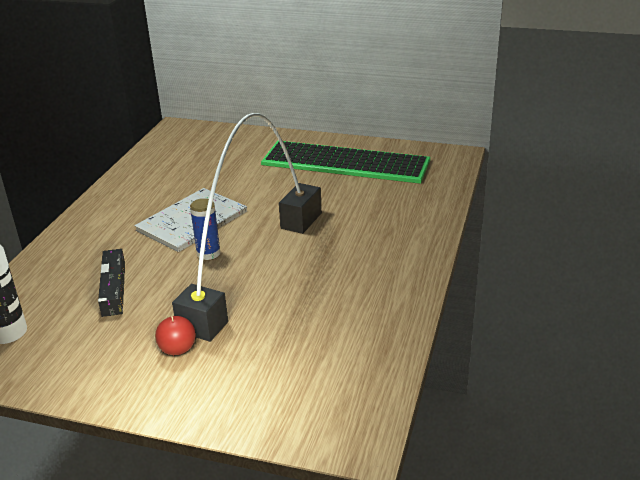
In this image, the depth of the can at (x=198, y=225) is roughly 172 centimeters.
Relative to the camera, the book at (x=178, y=220) sits at a depth of 189 centimeters.
Looking through the camera, the box at (x=112, y=283) is about 164 centimeters away.
Comparing point (x=215, y=240) and point (x=446, y=423), the smaller distance from the camera belongs to point (x=215, y=240).
The segment joining the box at (x=112, y=283) and the keyboard at (x=349, y=161) has a length of 75 centimeters.
Looking through the camera, the keyboard at (x=349, y=161) is about 211 centimeters away.
Of the two, point (x=211, y=338) and point (x=105, y=235), the one nearest the camera is point (x=211, y=338).
In this image, the depth of point (x=387, y=208) is roughly 193 centimeters.
